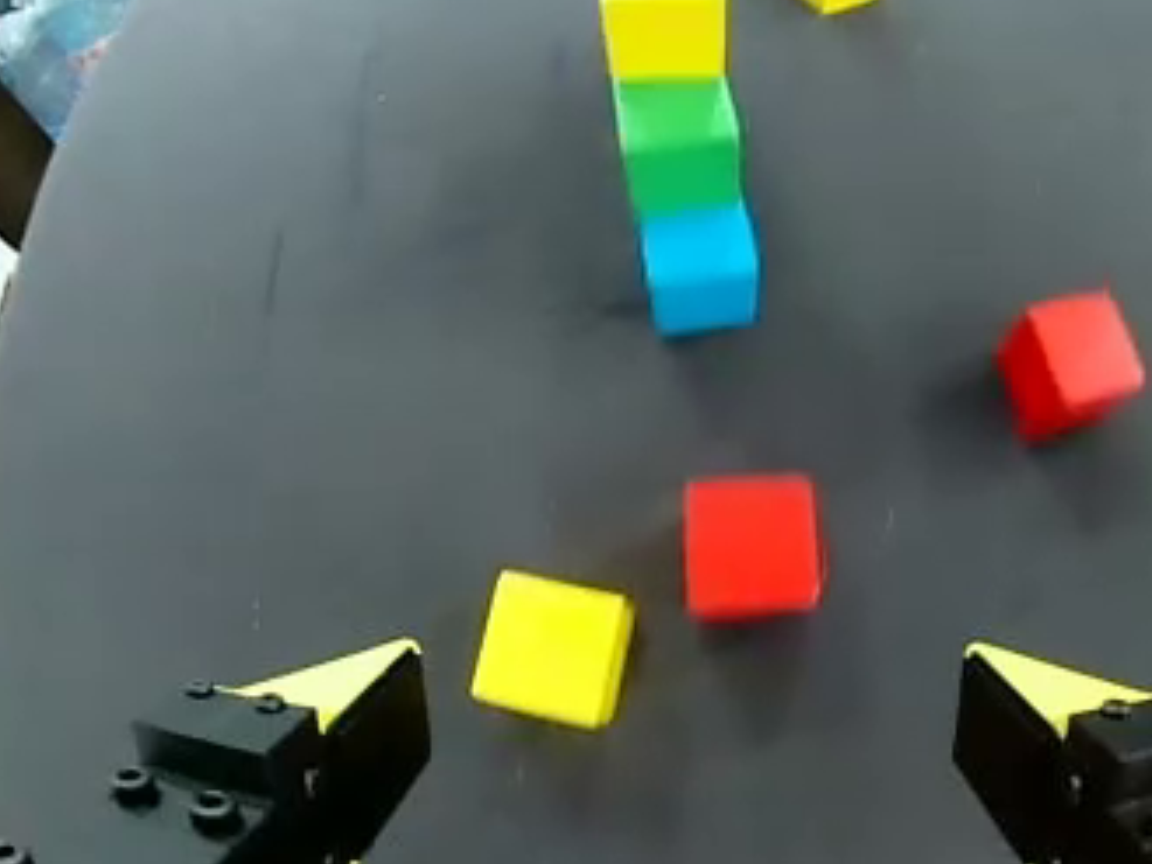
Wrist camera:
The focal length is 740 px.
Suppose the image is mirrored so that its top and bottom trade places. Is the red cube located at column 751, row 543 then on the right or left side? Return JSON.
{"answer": "right"}
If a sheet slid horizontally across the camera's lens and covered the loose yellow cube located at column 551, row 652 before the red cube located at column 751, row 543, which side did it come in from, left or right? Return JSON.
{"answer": "left"}
